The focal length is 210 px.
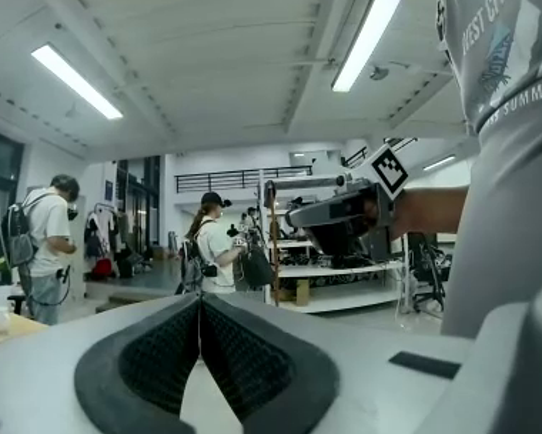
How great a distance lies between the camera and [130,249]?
412.3 centimetres

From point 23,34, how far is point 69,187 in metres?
1.576

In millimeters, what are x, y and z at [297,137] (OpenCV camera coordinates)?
(486, -1312, 3574)

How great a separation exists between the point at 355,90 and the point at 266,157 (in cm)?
294.3

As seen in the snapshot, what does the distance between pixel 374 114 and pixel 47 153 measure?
220.05 inches

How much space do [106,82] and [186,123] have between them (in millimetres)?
1452

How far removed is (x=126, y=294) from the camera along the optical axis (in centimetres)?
281.8

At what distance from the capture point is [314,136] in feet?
11.830

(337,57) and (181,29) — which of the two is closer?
(181,29)

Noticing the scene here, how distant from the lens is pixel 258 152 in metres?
5.312

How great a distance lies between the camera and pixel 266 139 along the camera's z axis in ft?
11.440

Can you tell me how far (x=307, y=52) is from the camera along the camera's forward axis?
75.87 inches

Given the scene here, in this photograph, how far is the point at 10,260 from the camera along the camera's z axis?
74.9 centimetres

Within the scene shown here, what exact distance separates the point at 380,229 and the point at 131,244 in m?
5.173

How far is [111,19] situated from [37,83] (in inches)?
55.66

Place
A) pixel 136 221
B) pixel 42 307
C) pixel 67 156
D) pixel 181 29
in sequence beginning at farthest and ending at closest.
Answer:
pixel 136 221 > pixel 67 156 > pixel 181 29 > pixel 42 307

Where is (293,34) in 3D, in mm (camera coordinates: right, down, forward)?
(329, -1675, 1673)

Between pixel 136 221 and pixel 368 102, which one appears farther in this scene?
pixel 136 221

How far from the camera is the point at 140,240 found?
4.446 meters

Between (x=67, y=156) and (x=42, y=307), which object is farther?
(x=67, y=156)

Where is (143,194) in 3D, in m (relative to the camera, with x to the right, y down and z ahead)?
(-3.055, -0.493, 4.533)

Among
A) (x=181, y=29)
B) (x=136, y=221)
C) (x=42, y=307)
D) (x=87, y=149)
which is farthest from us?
(x=136, y=221)

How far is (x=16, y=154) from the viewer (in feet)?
5.458
